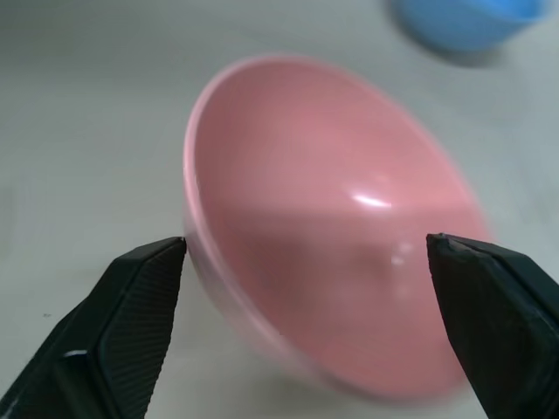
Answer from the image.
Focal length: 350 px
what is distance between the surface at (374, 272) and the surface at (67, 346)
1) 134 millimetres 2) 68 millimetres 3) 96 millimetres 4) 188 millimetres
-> 1
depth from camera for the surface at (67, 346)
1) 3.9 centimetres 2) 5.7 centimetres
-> 2
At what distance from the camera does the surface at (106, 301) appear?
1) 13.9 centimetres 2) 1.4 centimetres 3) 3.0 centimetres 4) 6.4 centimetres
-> 4
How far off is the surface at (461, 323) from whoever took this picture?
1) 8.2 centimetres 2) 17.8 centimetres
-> 1
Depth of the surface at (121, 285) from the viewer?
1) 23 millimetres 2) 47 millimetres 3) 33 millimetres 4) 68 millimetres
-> 4
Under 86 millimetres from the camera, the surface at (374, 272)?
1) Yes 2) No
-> 2
